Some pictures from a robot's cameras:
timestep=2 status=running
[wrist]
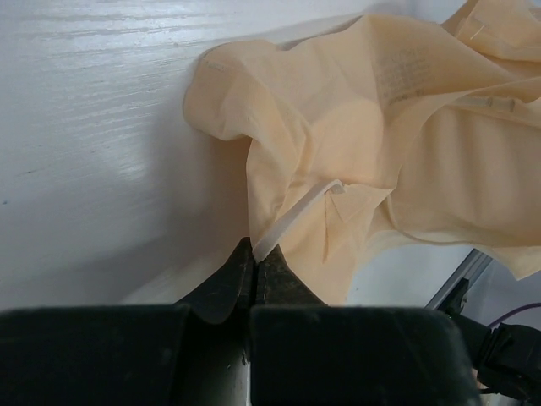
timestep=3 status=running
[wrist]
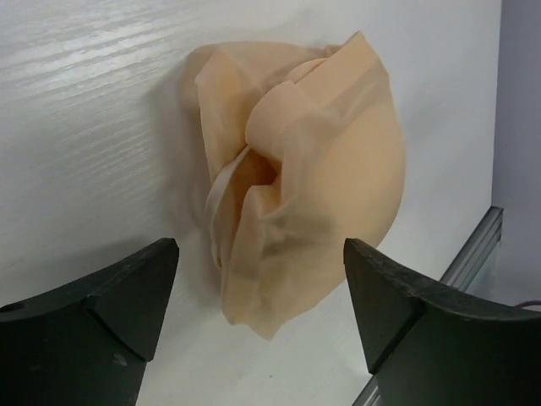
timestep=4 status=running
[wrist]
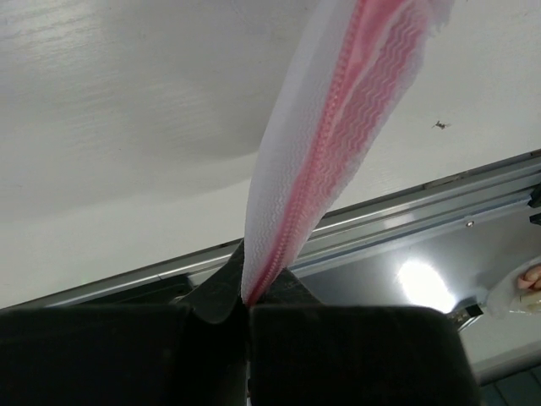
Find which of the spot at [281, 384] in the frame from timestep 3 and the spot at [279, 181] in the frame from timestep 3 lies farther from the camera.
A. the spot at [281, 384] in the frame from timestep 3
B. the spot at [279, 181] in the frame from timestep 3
A. the spot at [281, 384] in the frame from timestep 3
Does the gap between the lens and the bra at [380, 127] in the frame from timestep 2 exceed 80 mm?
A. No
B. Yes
B. Yes
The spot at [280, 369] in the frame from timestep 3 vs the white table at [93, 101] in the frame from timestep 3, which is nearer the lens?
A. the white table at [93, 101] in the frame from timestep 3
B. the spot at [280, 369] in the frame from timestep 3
A. the white table at [93, 101] in the frame from timestep 3
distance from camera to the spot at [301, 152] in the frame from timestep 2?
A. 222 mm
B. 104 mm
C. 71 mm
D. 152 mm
D. 152 mm
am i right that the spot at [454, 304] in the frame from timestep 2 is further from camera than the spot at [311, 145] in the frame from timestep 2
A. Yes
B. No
A. Yes
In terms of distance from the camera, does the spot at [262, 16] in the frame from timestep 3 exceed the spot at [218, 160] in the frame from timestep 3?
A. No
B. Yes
B. Yes
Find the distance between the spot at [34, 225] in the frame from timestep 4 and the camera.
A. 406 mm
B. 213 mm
B. 213 mm
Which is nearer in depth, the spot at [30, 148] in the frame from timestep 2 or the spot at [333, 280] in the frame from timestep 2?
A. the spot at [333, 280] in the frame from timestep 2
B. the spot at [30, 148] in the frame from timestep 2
B. the spot at [30, 148] in the frame from timestep 2
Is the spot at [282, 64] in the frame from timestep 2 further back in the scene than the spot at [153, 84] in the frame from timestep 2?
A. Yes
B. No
A. Yes
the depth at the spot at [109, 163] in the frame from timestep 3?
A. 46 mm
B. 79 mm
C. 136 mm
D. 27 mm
C. 136 mm
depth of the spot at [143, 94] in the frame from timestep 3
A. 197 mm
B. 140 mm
B. 140 mm
